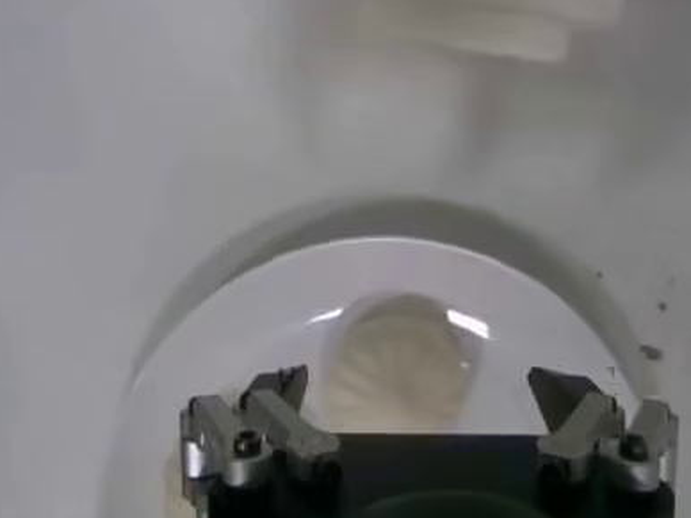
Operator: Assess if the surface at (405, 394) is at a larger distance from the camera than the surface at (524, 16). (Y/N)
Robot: Y
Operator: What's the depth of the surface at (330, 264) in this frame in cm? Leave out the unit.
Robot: 32.9
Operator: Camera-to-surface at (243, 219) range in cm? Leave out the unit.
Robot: 35.4
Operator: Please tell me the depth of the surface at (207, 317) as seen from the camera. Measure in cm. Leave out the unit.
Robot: 33.1
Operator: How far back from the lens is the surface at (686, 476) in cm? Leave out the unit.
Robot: 34.8
